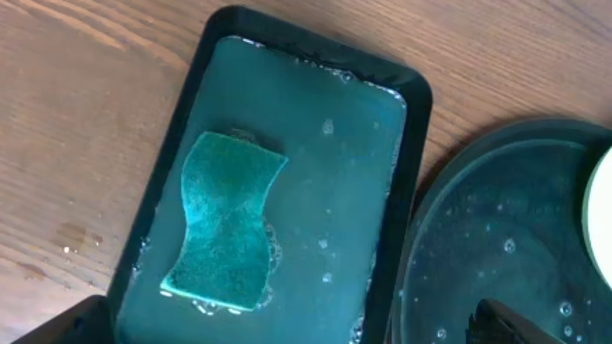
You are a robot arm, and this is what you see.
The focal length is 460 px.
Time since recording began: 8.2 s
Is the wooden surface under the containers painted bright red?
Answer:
No, the wooden surface is brown.
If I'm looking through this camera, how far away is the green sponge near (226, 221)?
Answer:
318 millimetres
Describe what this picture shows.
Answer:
A wavy green sponge-like piece lies in a wet rectangular tray with a dark rim on a wooden surface, beside a dark round container with a white object at its edge.
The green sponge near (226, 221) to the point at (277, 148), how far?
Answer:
77 millimetres
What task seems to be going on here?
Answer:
Possibly washing up with a sponge
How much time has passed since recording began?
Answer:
8.2 seconds
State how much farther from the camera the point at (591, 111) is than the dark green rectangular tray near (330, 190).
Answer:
88 millimetres
